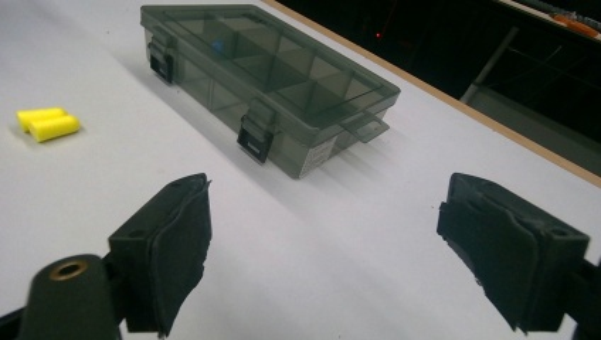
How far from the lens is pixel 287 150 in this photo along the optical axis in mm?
208

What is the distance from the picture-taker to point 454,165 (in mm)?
297

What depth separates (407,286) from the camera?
0.587ft

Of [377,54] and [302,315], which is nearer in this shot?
[302,315]

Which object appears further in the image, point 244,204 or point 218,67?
point 218,67

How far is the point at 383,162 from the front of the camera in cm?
26.8

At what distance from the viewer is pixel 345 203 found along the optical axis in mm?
217

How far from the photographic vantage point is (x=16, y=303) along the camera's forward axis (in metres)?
0.12

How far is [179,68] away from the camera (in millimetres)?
254

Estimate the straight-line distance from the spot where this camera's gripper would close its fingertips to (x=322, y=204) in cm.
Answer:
9.8

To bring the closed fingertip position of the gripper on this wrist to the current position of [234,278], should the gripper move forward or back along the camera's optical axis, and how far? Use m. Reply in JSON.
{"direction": "forward", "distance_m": 0.042}

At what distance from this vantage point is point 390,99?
262 millimetres

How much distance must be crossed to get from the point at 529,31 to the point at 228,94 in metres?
1.05

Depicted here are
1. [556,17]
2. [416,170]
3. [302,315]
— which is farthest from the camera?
[556,17]

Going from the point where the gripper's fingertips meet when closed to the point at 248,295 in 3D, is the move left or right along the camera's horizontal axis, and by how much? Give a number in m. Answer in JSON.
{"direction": "left", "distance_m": 0.034}

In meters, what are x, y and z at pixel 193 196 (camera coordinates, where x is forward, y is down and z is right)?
(0.079, 0.007, -0.027)

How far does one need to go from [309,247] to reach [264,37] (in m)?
0.23

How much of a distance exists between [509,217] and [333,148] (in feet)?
0.56

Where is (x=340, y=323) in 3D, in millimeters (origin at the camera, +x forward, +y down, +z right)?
(152, 76, 20)

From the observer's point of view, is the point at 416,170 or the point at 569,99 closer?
the point at 416,170

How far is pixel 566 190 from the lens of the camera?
0.32 meters

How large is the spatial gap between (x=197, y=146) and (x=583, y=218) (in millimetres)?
351

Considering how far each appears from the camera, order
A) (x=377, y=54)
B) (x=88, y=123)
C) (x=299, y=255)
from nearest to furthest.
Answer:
(x=299, y=255)
(x=88, y=123)
(x=377, y=54)

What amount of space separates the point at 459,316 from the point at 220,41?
27.7 centimetres

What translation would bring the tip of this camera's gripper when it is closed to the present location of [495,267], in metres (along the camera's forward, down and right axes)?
(-0.038, 0.017, 0.039)

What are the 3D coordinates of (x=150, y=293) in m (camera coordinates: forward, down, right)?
(0.063, 0.025, -0.030)

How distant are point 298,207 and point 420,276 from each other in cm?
8.6
